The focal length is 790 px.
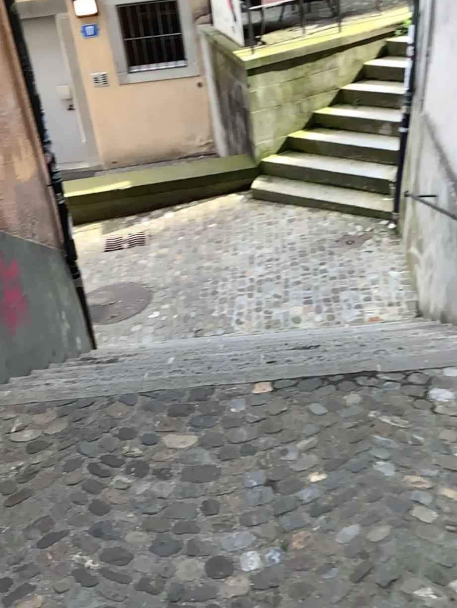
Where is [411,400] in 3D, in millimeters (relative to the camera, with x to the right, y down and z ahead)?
(720, 381, 3124)

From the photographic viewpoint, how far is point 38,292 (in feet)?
15.1

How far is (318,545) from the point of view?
2.52 metres

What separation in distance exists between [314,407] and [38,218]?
2327 mm

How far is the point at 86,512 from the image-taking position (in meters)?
2.78

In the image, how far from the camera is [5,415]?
3.36 meters

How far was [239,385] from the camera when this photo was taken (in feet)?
11.1

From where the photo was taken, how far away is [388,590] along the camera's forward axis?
2.34 metres

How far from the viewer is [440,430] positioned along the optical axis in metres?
2.93

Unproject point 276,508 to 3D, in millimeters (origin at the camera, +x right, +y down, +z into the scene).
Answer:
(163, 685, 2687)

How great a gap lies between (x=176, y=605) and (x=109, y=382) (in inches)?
49.7

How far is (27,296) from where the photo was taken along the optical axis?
445 centimetres

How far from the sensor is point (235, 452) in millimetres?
2984

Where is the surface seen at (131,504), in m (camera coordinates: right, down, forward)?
(-0.33, 0.69, 2.79)
